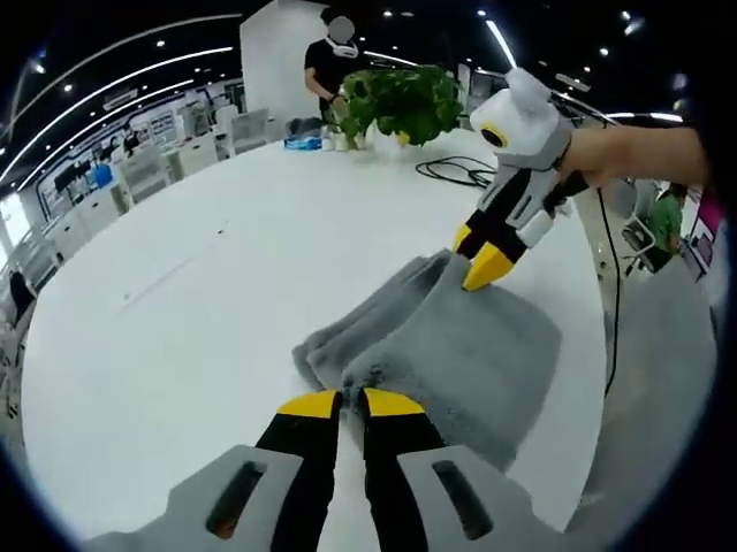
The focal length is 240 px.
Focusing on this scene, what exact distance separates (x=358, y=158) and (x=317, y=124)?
8.72 inches

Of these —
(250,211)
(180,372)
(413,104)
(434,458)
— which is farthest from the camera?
(413,104)

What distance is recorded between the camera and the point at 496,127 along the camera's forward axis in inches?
5.89

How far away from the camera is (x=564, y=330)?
0.690 ft

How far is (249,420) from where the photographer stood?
0.158 meters

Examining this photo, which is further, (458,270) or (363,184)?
(363,184)

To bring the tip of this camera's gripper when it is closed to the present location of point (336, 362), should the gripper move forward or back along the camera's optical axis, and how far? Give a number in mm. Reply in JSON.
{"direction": "forward", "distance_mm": 54}

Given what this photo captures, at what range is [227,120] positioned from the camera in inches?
79.91

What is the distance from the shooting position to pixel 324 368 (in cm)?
17.6

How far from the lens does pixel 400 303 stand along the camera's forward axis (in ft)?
0.714

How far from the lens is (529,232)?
0.517 ft

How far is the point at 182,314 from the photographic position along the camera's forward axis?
0.770 ft

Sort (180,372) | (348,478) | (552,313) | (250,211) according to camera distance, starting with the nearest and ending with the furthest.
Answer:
(348,478) → (180,372) → (552,313) → (250,211)

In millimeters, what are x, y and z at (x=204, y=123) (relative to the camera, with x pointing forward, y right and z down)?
(2188, -2025, -2023)

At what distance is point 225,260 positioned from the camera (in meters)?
0.307

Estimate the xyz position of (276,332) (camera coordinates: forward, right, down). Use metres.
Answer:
(0.223, -0.081, 0.052)

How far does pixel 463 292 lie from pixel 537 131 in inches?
6.25

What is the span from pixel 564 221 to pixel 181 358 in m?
0.744

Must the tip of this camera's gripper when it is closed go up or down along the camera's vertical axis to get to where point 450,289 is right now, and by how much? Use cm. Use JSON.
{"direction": "up", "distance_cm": 4.2}

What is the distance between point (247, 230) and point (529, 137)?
0.393 metres

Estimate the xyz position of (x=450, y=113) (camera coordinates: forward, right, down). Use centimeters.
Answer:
(48.9, 23.2, -42.8)

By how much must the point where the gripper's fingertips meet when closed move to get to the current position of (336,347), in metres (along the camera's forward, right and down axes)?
(0.062, -0.016, 0.003)

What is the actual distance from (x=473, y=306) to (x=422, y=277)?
0.186 feet

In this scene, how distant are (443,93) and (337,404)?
2.335 ft

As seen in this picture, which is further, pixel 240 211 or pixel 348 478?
pixel 240 211

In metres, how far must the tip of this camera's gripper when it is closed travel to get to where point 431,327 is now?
0.091
